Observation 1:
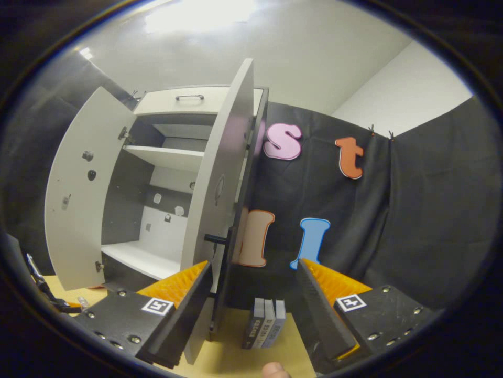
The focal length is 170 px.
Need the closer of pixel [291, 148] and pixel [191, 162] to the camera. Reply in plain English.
Between pixel [291, 148] and pixel [191, 162], the lens is nearest to pixel [191, 162].
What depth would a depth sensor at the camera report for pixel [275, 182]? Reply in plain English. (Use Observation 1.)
The camera depth at pixel [275, 182] is 29.2 inches.
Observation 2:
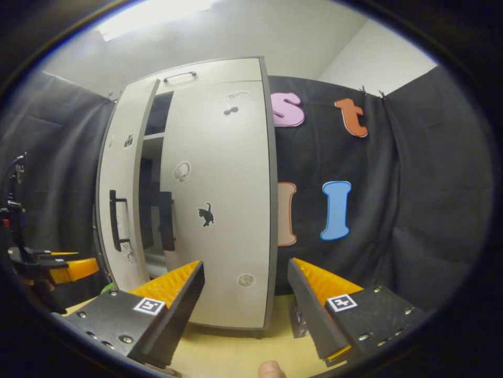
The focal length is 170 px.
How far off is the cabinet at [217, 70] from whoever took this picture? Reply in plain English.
From the viewpoint of this photo, the cabinet at [217, 70] is 14.4 inches away.
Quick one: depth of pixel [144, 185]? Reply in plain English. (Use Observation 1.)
Measured from the camera, pixel [144, 185] is 27.1 inches away.
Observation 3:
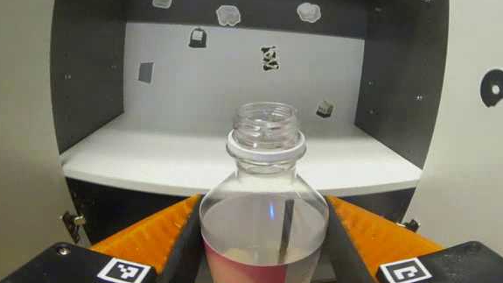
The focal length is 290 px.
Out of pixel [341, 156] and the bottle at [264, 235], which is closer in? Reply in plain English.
Of pixel [341, 156] and the bottle at [264, 235], nearest the camera position is the bottle at [264, 235].
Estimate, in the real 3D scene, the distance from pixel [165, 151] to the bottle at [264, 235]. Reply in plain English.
Between pixel [165, 151] and the bottle at [264, 235], the distance is 12.2 inches.
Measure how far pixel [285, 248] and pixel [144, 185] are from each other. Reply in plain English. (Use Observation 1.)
A straight line from pixel [285, 248] to pixel [144, 185] would be 29.3 inches long.
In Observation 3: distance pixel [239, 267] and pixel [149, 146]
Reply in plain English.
The direct distance between pixel [239, 267] and pixel [149, 146] works out to 12.8 inches.
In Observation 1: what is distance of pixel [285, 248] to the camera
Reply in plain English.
The depth of pixel [285, 248] is 27.7 inches.
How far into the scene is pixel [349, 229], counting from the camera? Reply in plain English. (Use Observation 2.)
Looking through the camera, pixel [349, 229] is about 26.5 inches away.
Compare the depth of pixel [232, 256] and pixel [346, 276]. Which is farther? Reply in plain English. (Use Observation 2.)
Of pixel [232, 256] and pixel [346, 276], the more distant from the viewpoint is pixel [346, 276].
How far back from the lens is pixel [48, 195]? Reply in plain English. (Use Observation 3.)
The z-distance from the camera to pixel [48, 195] is 10.0 inches.
